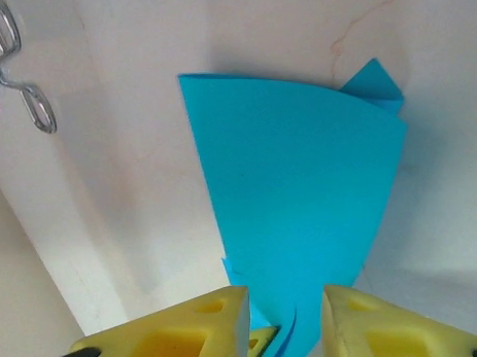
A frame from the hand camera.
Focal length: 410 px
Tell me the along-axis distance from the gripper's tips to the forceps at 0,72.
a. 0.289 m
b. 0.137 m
a. 0.289 m

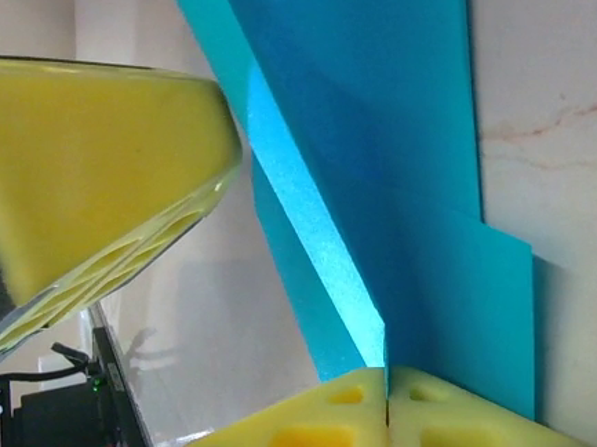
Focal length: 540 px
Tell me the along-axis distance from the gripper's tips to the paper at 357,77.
0.020 m.

